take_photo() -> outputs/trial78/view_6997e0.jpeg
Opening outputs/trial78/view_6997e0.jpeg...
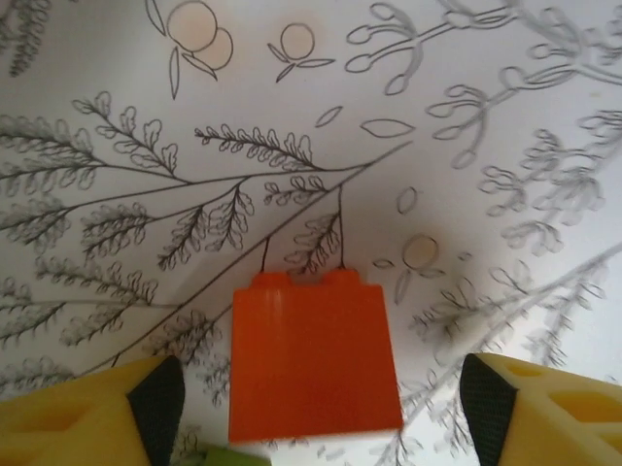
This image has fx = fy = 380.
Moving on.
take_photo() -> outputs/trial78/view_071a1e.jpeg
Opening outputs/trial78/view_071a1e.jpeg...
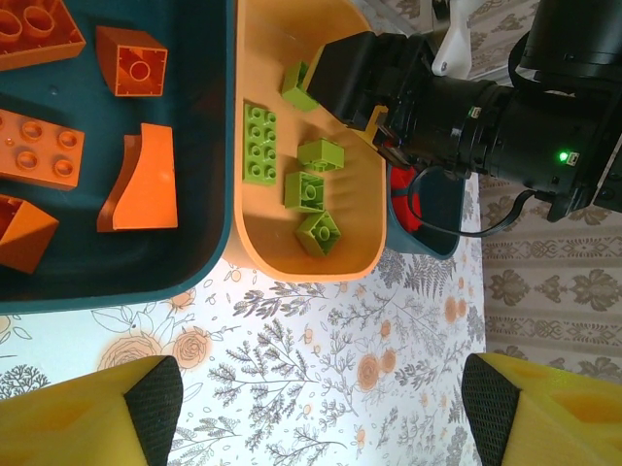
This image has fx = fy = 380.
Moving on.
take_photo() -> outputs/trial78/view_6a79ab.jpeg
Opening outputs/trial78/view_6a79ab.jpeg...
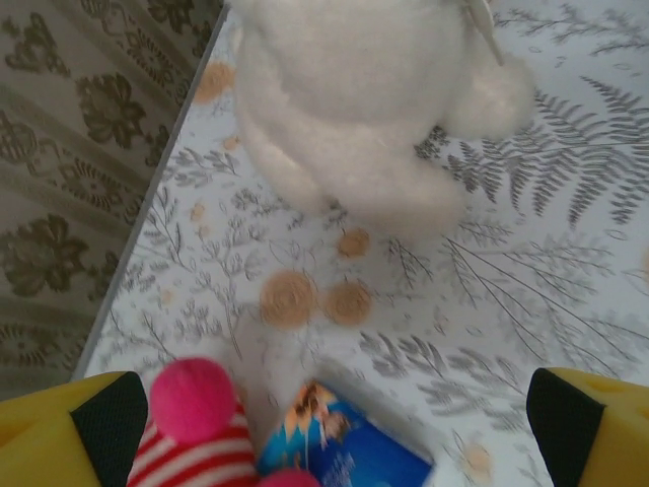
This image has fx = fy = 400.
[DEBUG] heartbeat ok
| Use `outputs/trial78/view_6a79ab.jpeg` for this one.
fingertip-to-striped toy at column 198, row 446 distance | 13 centimetres |
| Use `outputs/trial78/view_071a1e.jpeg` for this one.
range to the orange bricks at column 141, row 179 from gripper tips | 18 centimetres |
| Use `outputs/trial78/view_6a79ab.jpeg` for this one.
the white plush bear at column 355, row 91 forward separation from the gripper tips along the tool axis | 7 centimetres |
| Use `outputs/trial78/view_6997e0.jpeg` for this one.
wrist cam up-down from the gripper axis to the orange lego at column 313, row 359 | 2 centimetres up |
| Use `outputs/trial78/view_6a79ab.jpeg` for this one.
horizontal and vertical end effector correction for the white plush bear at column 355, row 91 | 1 centimetre right, 6 centimetres up |
